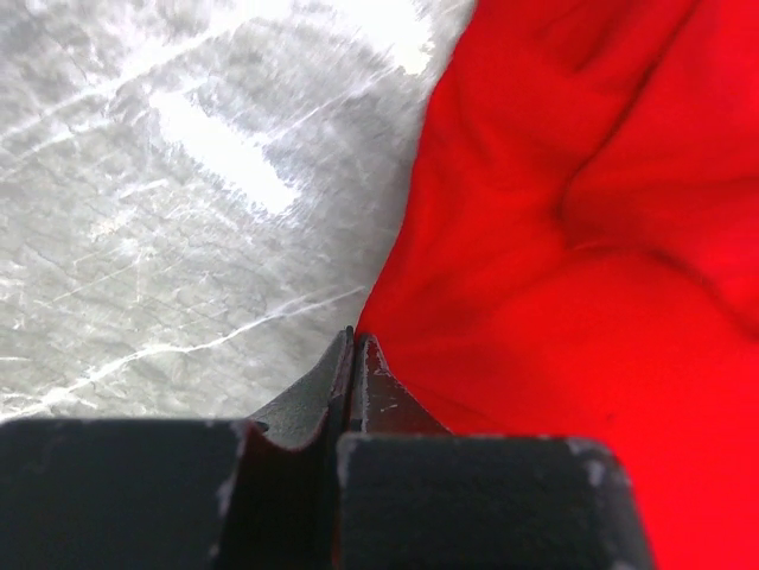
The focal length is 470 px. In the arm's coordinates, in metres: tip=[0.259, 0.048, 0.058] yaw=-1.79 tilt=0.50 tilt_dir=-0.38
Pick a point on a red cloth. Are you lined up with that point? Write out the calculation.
Red cloth: pixel (567, 285)
Where the gripper would land: (355, 285)
Offset right in the image ≈ 0.089 m
Offset up in the image ≈ 0.000 m
Image right, in the arm's axes = (cos(yaw), sin(yaw)) = (cos(-1.79), sin(-1.79)) = (-0.217, -0.976)
Image up, in the arm's axes = (-sin(yaw), cos(yaw)) = (0.976, -0.217)
Move = offset right × image right + offset up × image up = 0.089 × (-0.217, -0.976) + 0.000 × (0.976, -0.217) = (-0.019, -0.087) m
New position = tip + move = (0.259, 0.048) + (-0.019, -0.087) = (0.240, -0.039) m
Distance to move = √((-0.019)² + (-0.087)²) = 0.089 m
Lined up (within 0.02 m)? 0.089 ≥ 0.02, so no
